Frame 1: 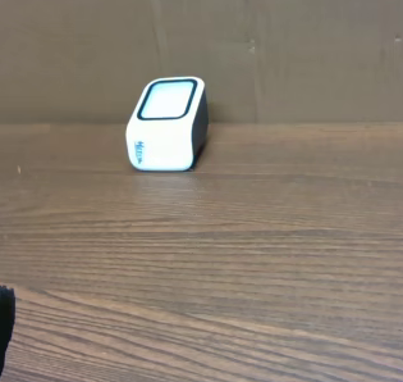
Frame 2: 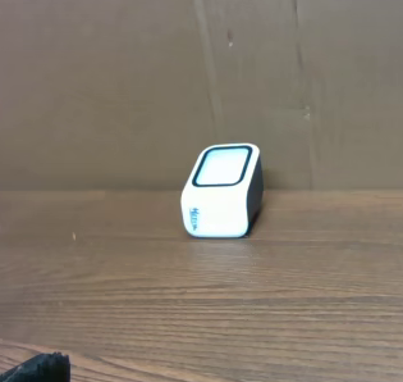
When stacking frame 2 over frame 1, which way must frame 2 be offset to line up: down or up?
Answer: up
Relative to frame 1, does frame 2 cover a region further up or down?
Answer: up
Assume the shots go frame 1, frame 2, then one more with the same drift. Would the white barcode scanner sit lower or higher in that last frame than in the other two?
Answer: lower
